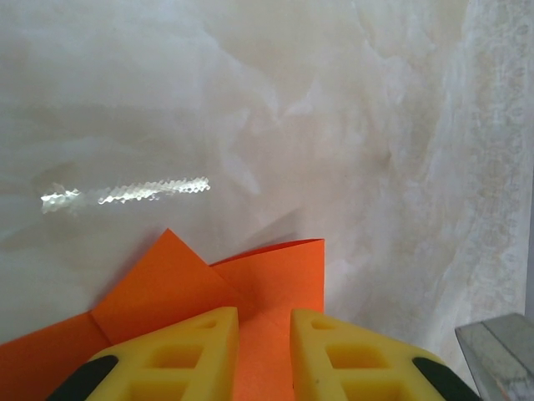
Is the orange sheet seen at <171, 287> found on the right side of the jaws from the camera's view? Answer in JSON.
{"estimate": false}
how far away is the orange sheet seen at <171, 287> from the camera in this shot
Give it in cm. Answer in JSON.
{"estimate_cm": 8.1}
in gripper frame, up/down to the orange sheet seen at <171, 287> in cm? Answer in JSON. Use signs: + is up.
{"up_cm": 1.8}
